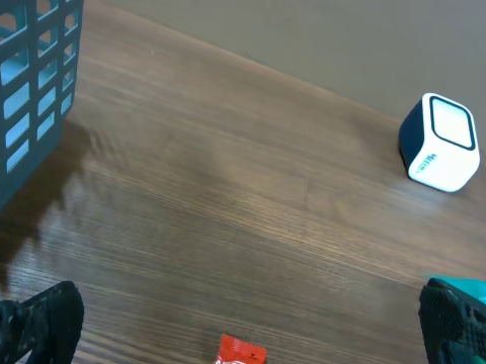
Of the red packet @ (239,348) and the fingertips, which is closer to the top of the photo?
the fingertips
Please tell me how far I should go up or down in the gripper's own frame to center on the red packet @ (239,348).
121 millimetres down
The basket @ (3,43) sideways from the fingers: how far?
121 millimetres left
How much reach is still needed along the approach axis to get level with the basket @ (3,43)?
approximately 101 millimetres
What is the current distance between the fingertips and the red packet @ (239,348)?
approximately 142 millimetres
